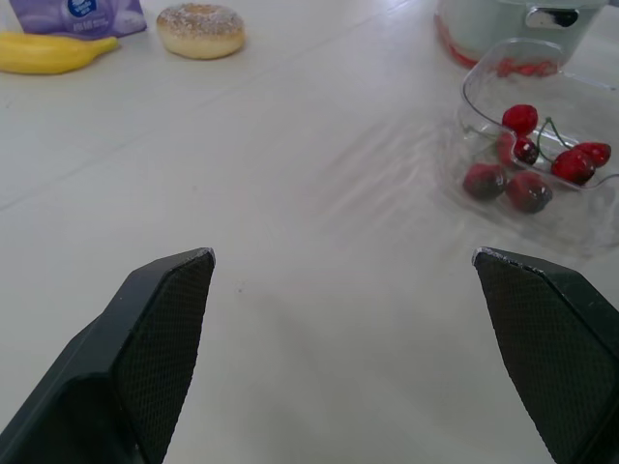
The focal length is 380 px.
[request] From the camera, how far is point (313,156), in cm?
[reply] 30.8cm.
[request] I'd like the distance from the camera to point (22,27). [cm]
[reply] 36.3cm.
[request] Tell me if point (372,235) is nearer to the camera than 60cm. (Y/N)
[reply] Y.
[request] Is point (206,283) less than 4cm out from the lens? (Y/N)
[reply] N.
